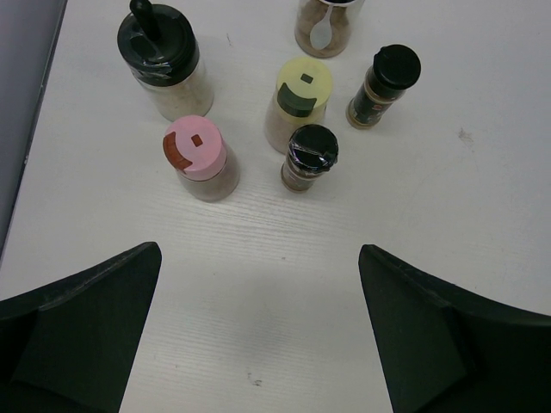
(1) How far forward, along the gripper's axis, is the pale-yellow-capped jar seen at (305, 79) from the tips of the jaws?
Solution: 17.5 cm ahead.
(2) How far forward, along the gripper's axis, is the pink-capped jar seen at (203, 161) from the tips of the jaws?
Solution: 11.4 cm ahead.
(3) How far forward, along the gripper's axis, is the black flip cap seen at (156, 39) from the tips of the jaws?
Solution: 18.9 cm ahead.
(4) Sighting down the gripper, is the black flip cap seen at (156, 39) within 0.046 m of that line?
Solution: no
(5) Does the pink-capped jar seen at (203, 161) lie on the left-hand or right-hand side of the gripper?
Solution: Hmm, left.
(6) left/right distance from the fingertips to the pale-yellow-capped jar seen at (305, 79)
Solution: 3.1 cm to the right, approximately.
